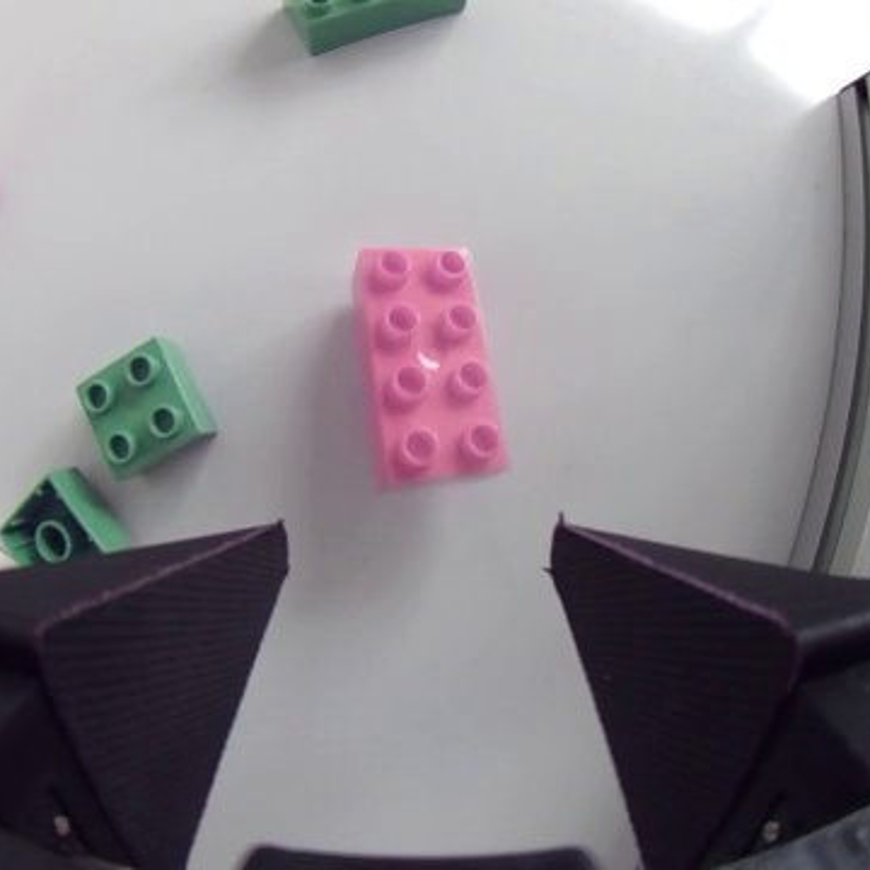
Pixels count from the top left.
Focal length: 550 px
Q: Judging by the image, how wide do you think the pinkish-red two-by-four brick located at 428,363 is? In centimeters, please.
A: About 3.3 centimeters
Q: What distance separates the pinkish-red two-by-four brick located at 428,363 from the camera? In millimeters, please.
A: About 146 millimeters
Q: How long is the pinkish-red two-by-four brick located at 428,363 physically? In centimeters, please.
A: About 6.3 centimeters
